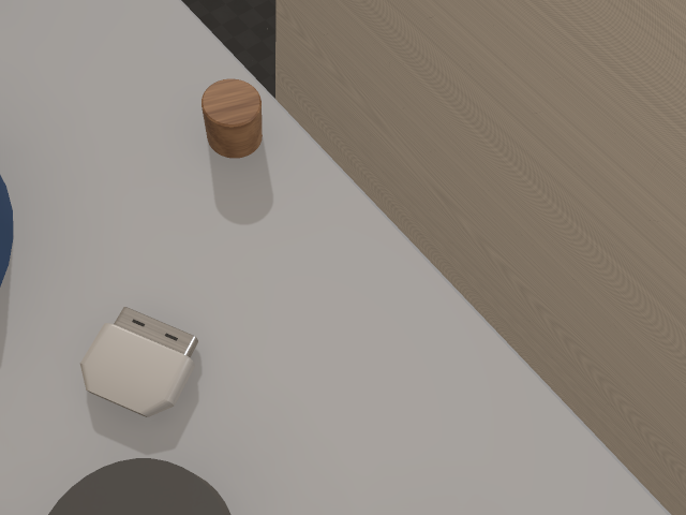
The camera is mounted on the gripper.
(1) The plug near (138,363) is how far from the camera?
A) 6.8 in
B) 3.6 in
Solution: A
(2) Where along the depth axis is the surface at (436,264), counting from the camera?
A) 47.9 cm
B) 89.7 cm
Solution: B
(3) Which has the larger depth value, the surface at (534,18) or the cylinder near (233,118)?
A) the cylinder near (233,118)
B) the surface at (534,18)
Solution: B
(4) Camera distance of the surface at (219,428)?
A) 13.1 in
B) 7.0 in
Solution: B
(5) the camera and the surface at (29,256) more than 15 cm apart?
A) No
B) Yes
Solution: B
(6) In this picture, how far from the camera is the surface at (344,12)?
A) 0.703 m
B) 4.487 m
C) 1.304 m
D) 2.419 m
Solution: A
